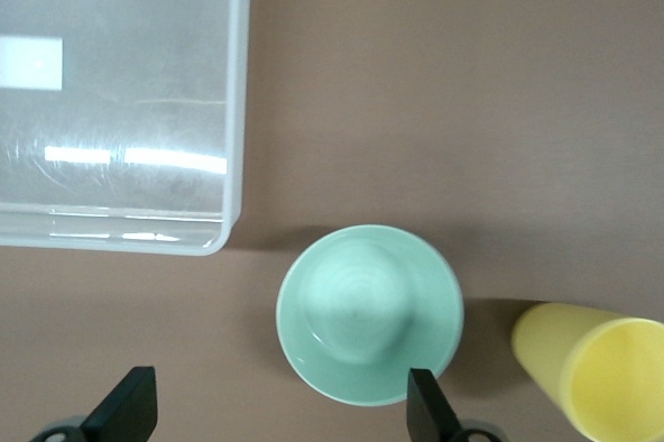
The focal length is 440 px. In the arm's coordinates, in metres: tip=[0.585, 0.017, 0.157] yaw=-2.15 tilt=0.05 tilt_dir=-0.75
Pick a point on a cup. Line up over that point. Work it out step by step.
Cup: pixel (597, 377)
Where the gripper would land: (292, 312)
Gap right in the picture: about 0.214 m
Gap up in the picture: about -0.053 m
Picture right, in the arm's axes = (cos(yaw), sin(yaw)) = (cos(-2.15), sin(-2.15)) = (-0.547, -0.837)
Picture up, in the arm's axes = (-sin(yaw), cos(yaw)) = (0.837, -0.547)
Move = gap right * picture right + gap up * picture up = 0.214 * (-0.547, -0.837) + (-0.053) * (0.837, -0.547) = (-0.161, -0.150) m
Target = tip + move = (0.585, 0.017) + (-0.161, -0.150) = (0.424, -0.133) m
Length of the move = sqrt((-0.161)^2 + (-0.150)^2) = 0.220 m
Lined up before the move (within 0.02 m)? 0.220 >= 0.02, so no
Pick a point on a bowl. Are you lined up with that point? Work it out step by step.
Bowl: pixel (370, 314)
Where the gripper would land: (292, 312)
Gap right in the picture: about 0.057 m
Gap up in the picture: about -0.009 m
Picture right, in the arm's axes = (cos(yaw), sin(yaw)) = (cos(-2.15), sin(-2.15)) = (-0.547, -0.837)
Picture up, in the arm's axes = (-sin(yaw), cos(yaw)) = (0.837, -0.547)
Move = gap right * picture right + gap up * picture up = 0.057 * (-0.547, -0.837) + (-0.009) * (0.837, -0.547) = (-0.039, -0.043) m
Target = tip + move = (0.585, 0.017) + (-0.039, -0.043) = (0.546, -0.026) m
Length of the move = sqrt((-0.039)^2 + (-0.043)^2) = 0.058 m
Lined up (within 0.02 m)? 0.058 >= 0.02, so no
